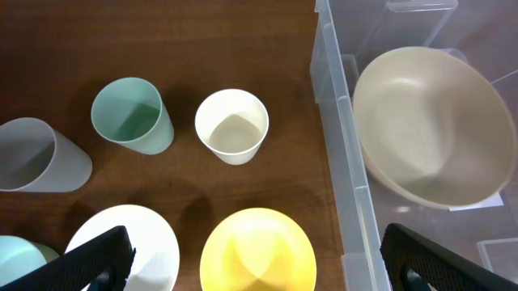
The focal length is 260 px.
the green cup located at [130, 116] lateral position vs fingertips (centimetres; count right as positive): -16.8
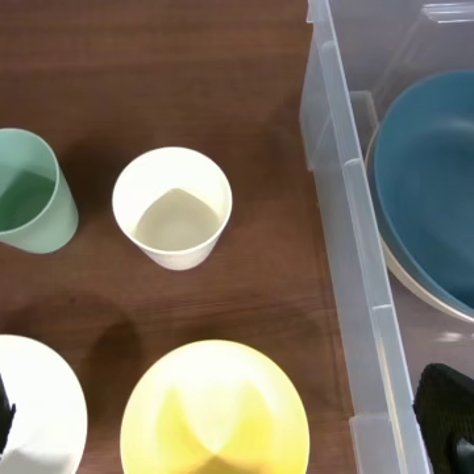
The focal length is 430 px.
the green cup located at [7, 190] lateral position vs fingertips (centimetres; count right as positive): -16.8
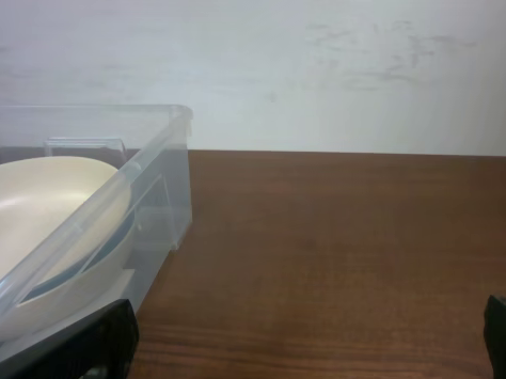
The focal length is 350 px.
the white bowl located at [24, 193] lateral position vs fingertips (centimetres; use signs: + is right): -30.2
